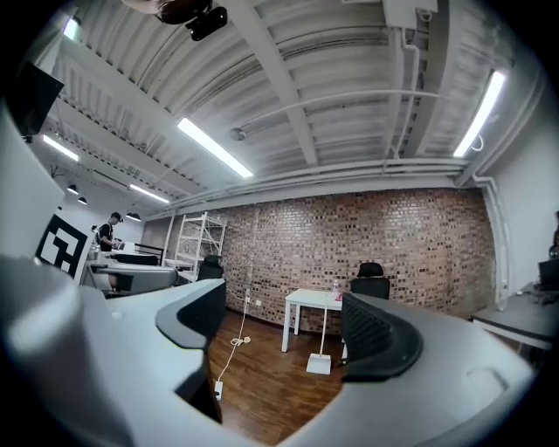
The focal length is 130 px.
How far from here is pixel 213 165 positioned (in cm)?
245.6

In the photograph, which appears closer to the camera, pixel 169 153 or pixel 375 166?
pixel 375 166

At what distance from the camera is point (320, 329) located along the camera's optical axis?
1.570 metres

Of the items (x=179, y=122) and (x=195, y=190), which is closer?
(x=179, y=122)

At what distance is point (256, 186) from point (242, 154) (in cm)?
63.4

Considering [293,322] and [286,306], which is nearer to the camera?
[286,306]

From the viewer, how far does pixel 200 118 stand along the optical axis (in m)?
1.414

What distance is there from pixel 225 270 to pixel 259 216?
1.354 metres

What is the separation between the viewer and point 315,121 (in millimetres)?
1478

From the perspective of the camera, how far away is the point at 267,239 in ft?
7.853

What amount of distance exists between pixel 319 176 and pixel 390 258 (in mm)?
1633

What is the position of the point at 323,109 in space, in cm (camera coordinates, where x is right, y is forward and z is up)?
(51.3, 129.6, 134.7)

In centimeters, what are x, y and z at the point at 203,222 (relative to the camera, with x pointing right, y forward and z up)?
(-154.5, 236.1, -5.8)

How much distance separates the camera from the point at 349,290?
5.318 feet

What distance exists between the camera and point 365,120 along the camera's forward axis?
1.302m

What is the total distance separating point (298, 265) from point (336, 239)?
28.85 inches

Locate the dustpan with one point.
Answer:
(320,364)

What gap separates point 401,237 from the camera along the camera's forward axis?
1.529 meters
